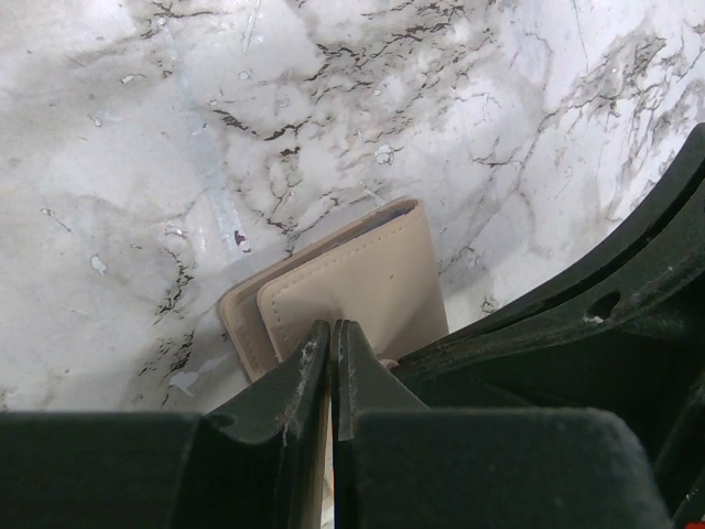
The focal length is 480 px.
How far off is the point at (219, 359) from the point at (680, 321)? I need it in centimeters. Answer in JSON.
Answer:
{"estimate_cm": 12.5}
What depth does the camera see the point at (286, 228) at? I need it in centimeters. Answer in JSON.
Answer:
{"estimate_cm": 15.5}
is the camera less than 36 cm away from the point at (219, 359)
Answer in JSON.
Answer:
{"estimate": true}
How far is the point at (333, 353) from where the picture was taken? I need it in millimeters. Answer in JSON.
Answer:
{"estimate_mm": 134}
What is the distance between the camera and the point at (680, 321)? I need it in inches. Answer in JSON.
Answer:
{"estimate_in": 4.1}
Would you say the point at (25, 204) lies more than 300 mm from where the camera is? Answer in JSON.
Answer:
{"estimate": false}
